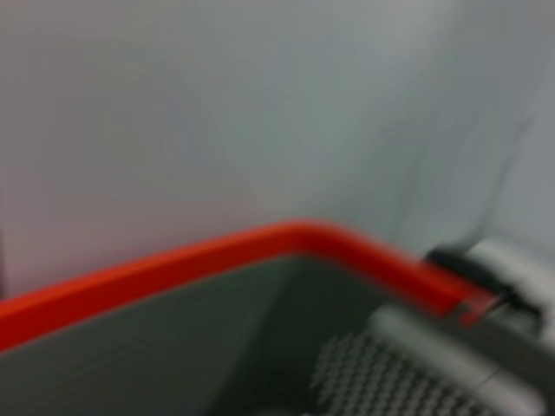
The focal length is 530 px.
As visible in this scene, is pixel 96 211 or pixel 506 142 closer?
pixel 96 211

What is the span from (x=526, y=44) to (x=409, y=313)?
380mm

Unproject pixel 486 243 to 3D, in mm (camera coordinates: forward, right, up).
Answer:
(780, 314, -46)

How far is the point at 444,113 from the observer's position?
1.657ft

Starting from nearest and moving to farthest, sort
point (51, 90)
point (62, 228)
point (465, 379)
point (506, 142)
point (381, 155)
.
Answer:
point (51, 90) → point (62, 228) → point (465, 379) → point (381, 155) → point (506, 142)

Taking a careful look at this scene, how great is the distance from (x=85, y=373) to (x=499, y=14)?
18.10 inches

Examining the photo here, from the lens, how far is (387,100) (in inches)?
16.54

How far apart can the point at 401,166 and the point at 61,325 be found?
33.7 cm

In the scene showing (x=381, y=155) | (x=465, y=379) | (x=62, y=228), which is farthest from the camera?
(x=381, y=155)

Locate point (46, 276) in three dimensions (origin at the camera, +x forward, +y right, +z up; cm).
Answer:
(27.7, -11.7, -3.4)

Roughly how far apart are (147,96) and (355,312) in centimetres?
21.8

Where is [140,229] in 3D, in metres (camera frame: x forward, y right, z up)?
(0.304, -0.075, -0.010)

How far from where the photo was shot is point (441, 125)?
0.514 metres

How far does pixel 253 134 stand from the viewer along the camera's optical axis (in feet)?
1.081

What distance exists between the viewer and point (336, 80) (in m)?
0.362

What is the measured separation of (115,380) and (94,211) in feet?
0.343

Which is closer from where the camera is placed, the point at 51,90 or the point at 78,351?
the point at 51,90

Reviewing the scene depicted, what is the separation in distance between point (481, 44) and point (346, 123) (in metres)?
0.192

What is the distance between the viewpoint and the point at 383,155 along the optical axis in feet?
1.506

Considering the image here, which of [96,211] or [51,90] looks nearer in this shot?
[51,90]

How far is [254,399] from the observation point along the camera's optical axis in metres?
0.433

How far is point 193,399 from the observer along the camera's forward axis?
1.243 ft

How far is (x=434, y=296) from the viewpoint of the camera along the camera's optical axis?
34.5cm
